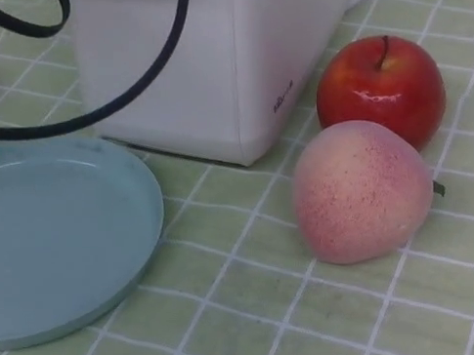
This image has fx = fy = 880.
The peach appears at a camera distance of 48.4 cm.
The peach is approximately 7.8 cm in width.
